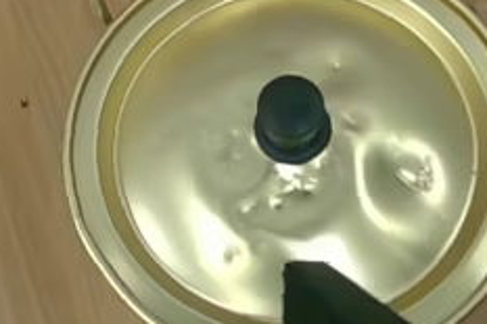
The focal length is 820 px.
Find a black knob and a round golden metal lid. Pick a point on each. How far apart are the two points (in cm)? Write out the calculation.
Black knob: at (293, 126), depth ≈ 27.4 cm
Round golden metal lid: at (412, 199), depth ≈ 28.4 cm
Offset in the image plane ≈ 5.1 cm
Depth offset = 28.4 − 27.4 = 1.0 cm
Straight-line distance = √(offset in the image plane² + depth offset²) = √(5.1² + 1.0²) = 5.2 cm
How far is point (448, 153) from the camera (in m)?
0.290
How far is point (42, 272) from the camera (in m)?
0.372
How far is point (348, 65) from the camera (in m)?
0.308
